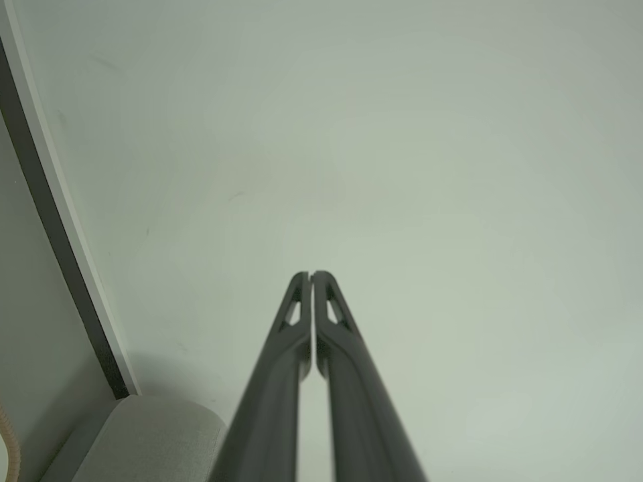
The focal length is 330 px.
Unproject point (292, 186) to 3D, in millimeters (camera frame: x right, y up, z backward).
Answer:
(-51, 93, -564)

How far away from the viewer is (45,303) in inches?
22.61

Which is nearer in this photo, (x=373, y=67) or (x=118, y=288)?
(x=373, y=67)

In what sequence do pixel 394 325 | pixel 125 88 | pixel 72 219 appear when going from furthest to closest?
pixel 394 325, pixel 72 219, pixel 125 88

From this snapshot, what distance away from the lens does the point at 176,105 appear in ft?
1.648

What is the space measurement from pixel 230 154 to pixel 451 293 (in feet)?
1.627

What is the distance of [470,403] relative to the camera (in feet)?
2.637

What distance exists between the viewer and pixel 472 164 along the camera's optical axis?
55.6cm

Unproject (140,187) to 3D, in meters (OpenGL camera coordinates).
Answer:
(-0.316, 0.095, -0.557)

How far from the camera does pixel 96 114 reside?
50.4cm

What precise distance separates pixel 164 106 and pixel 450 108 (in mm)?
443

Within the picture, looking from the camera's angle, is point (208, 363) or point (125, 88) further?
point (208, 363)

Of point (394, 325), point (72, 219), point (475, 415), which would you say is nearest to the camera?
point (72, 219)

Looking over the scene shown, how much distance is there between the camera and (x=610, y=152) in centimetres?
54.6

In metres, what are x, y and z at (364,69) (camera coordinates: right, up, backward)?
(0.062, 0.251, -0.492)

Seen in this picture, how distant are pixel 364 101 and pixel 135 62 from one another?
0.347m

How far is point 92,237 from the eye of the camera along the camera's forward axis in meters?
0.595

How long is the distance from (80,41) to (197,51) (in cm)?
17.6

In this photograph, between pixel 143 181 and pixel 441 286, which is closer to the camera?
pixel 143 181

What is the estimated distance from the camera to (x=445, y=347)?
72.6cm

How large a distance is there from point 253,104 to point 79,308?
1.855ft

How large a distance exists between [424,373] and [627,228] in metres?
0.485

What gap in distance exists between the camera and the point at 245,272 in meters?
0.634
